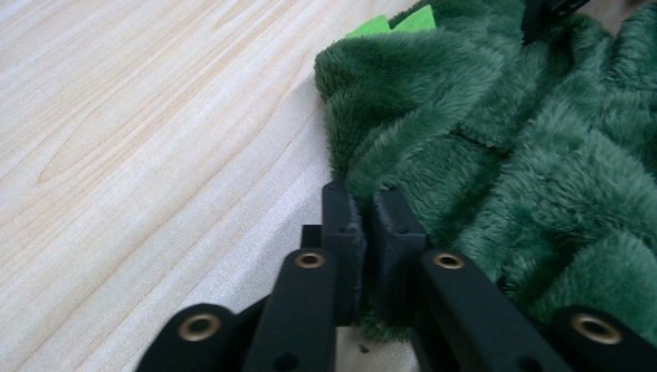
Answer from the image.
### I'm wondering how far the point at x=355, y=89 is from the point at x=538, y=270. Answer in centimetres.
Best guess: 6.6 centimetres.

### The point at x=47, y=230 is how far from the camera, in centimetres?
It's about 11.9 centimetres away.

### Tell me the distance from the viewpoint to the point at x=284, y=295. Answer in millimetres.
About 60 millimetres from the camera.

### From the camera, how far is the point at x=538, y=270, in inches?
Looks like 3.1 inches.

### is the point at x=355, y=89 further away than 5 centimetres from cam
yes

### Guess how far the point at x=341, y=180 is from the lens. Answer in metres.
Maybe 0.104 metres.

